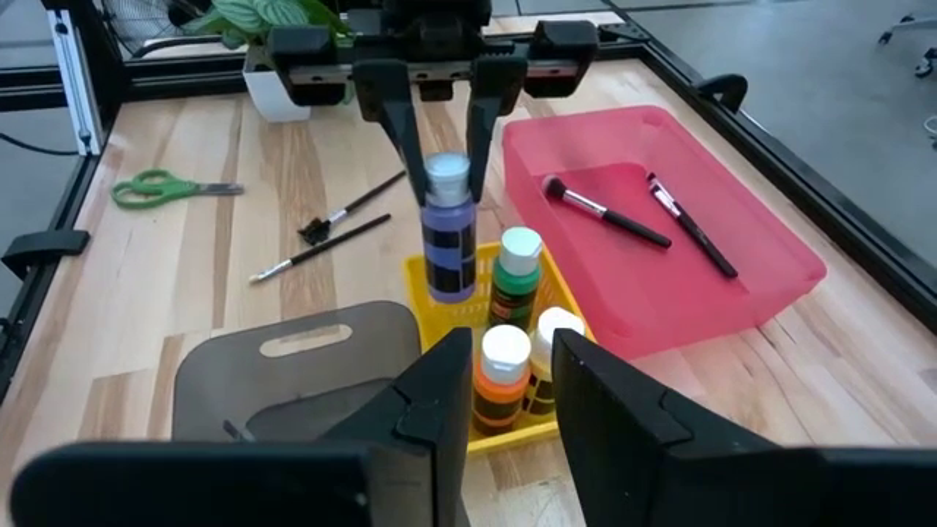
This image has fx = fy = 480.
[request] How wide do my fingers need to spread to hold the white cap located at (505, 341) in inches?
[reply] Approx. 1.0 inches
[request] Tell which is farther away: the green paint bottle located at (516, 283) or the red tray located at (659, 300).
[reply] The red tray
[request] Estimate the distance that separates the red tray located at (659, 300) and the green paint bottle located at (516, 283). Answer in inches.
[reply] Approx. 6.6 inches
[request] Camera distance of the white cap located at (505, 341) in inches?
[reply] Approx. 10.4 inches
